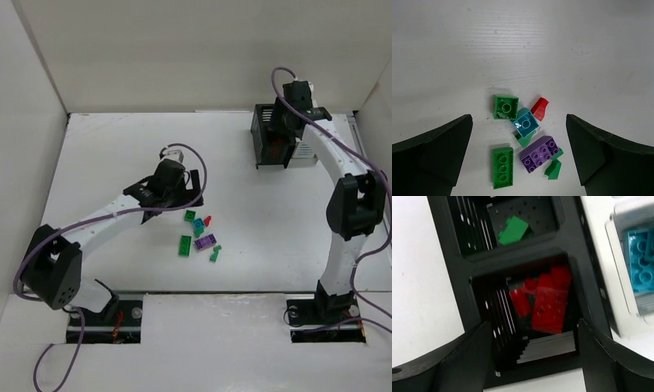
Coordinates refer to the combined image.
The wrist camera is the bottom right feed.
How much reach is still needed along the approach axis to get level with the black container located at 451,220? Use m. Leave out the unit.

0.075

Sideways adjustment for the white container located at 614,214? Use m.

0.055 to the right

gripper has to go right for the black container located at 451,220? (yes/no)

No

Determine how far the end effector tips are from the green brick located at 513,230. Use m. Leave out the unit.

0.132

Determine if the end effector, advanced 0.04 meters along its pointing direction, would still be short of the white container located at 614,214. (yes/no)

Yes

